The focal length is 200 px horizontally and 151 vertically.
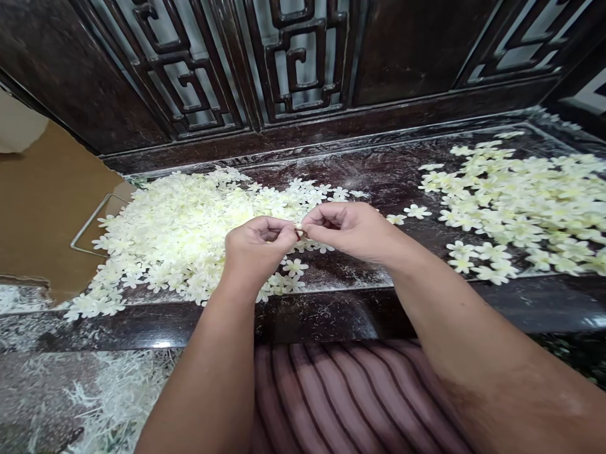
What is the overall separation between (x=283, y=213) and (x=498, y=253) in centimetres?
28.7

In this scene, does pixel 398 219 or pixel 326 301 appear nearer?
pixel 326 301

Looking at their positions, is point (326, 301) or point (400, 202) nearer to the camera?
point (326, 301)

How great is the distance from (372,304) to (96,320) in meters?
0.40

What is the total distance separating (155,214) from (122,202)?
0.11 m

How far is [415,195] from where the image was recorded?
374mm

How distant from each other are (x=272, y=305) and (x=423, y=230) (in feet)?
0.88

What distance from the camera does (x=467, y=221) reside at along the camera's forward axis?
32.4cm

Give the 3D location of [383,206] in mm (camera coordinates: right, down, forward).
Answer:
(131, -46, 364)

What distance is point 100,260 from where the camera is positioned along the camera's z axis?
0.30m

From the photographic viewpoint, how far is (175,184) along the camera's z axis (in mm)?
350

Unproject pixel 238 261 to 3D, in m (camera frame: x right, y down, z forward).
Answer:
(-0.061, 0.043, 0.180)

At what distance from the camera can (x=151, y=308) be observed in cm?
26.3

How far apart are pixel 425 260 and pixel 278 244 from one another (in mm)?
123

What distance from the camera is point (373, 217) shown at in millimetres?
189

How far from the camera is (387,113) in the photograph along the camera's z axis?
440mm

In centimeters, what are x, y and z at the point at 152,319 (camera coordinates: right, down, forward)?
(-21.9, 17.9, 25.4)

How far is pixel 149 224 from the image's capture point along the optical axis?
0.999 ft

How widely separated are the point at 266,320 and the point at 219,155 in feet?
1.55

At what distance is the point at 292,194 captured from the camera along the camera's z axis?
359 mm

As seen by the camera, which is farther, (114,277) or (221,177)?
(221,177)
